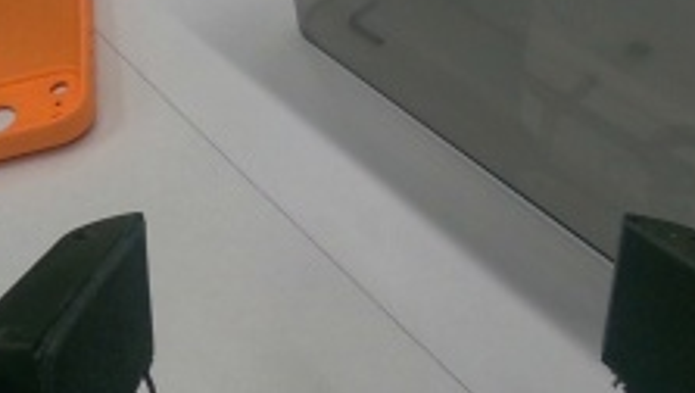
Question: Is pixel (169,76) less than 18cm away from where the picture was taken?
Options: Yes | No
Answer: No

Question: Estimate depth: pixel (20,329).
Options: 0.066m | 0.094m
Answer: 0.066m

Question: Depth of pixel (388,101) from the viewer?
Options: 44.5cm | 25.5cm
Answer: 25.5cm

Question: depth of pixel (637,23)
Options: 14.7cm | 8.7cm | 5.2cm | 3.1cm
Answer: 14.7cm

